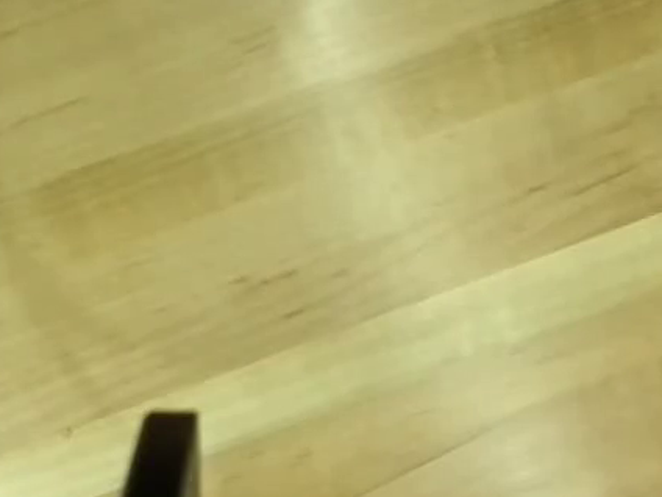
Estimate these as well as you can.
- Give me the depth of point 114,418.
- 0.359m
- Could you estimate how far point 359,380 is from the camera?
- 0.374m
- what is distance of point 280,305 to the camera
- 0.359m
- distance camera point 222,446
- 0.371m
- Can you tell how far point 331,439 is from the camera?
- 0.379m
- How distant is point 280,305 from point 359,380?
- 0.039m
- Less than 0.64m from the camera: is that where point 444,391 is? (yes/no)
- yes
